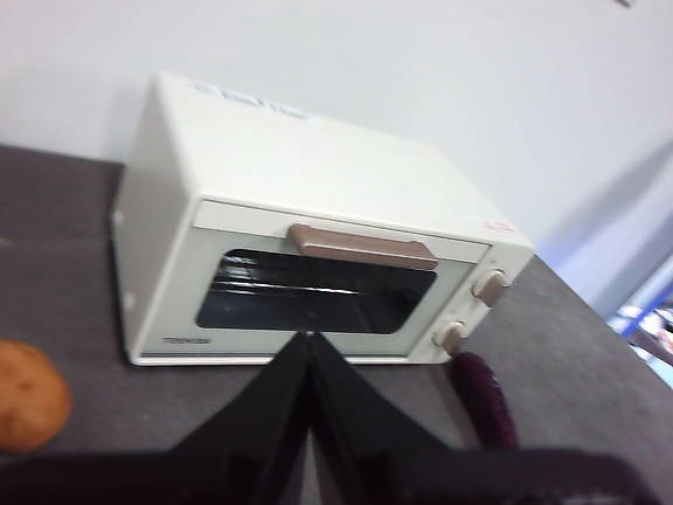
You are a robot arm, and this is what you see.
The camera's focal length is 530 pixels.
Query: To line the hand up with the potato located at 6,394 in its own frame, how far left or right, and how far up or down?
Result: Left by 20.0 centimetres, down by 14.6 centimetres
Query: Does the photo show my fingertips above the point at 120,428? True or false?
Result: True
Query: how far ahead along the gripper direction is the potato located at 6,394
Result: 18.9 centimetres
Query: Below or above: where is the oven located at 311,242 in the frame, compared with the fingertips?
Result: Above
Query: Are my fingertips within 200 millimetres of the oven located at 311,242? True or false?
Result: False
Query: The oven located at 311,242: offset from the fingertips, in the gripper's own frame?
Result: Right by 0.1 centimetres, down by 6.4 centimetres, forward by 25.4 centimetres
